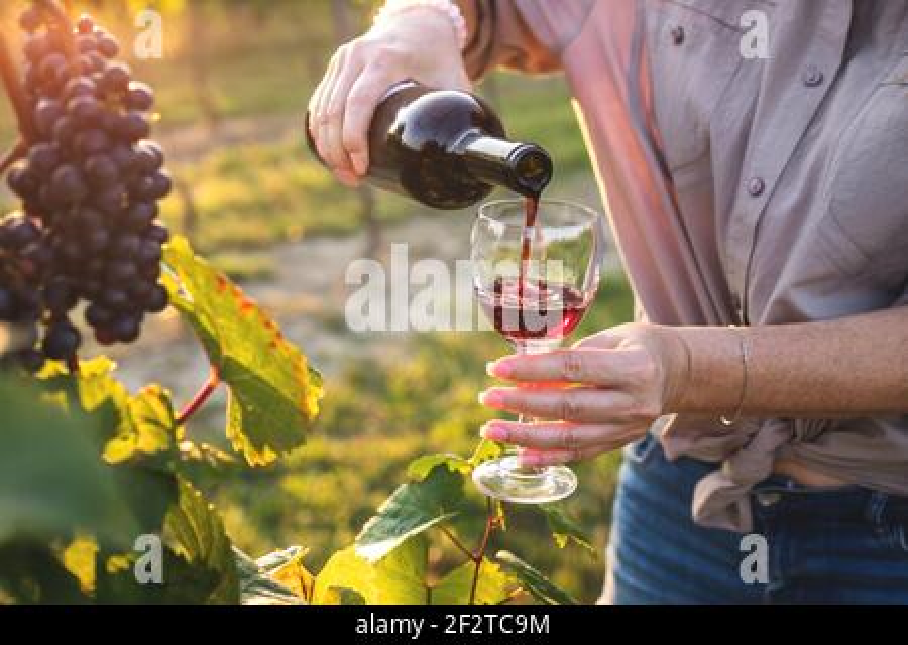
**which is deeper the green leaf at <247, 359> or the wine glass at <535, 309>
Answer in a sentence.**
In terms of distance to the camera, between the green leaf at <247, 359> and the wine glass at <535, 309> the larger belongs to the wine glass.

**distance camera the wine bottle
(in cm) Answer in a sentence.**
The camera is separated from the wine bottle by 113.2 centimeters.

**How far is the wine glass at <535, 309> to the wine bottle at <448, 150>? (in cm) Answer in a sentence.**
In the real scene, the wine glass at <535, 309> and the wine bottle at <448, 150> are separated by 12.5 centimeters, point to point.

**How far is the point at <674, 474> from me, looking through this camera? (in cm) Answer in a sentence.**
Along the camera's viewing axis, the point at <674, 474> is 132.2 centimeters out.

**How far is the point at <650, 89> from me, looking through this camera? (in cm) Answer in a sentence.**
The depth of the point at <650, 89> is 124.8 centimeters.

